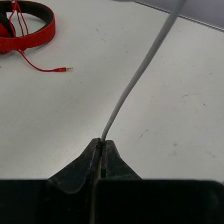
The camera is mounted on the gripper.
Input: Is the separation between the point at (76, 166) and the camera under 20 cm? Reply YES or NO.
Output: YES
